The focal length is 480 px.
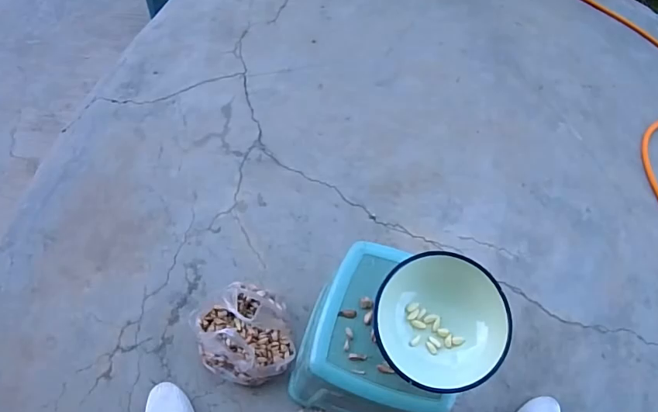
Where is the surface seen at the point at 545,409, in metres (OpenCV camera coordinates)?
(0.452, 0.404, 0.851)

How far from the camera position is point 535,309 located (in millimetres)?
991

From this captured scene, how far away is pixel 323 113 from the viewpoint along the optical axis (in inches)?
47.69

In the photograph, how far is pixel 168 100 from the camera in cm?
121.6

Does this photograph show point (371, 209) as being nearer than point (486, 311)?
No

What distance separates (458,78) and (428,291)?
2.747 ft

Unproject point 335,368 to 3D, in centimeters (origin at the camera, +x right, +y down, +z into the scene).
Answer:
(0.9, 22.7, 64.5)

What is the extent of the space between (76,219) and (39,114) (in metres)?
1.141

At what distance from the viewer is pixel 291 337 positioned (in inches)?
35.75

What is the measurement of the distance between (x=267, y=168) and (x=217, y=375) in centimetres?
48.8

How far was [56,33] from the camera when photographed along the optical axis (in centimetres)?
215.9

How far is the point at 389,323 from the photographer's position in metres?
0.619

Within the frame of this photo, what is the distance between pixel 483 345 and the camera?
61.1 centimetres

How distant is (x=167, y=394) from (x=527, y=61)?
1.373 meters

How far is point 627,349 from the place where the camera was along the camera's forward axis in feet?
3.176

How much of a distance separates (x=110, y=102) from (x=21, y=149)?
84.0cm

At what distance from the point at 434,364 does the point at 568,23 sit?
1.512 metres

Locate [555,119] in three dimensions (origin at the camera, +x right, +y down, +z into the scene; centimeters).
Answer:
(65.5, -27.9, 128.3)

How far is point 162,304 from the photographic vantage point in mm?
946
